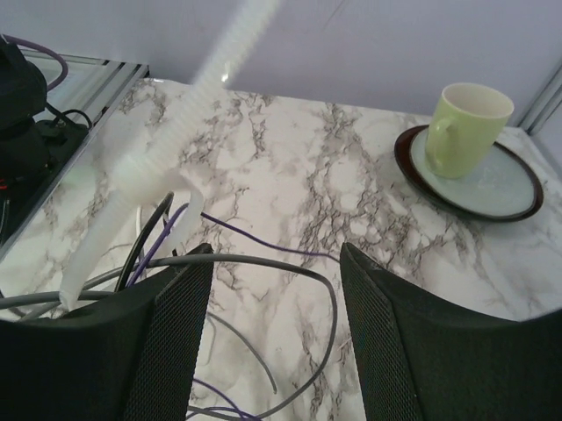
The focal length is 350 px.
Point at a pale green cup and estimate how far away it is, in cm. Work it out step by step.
Position in the image: (461, 133)
Edge pixels: (449, 177), (483, 85)
Span in the image = sqrt((483 - 449)^2 + (177 - 85)^2) = 98 px
Physical span: about 12.3 cm
Depth = focal length * physical span / span in the image = 350 * 12.3 / 98 = 43.9 cm
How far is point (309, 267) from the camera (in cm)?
36.9
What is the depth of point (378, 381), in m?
0.099
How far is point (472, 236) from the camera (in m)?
0.429
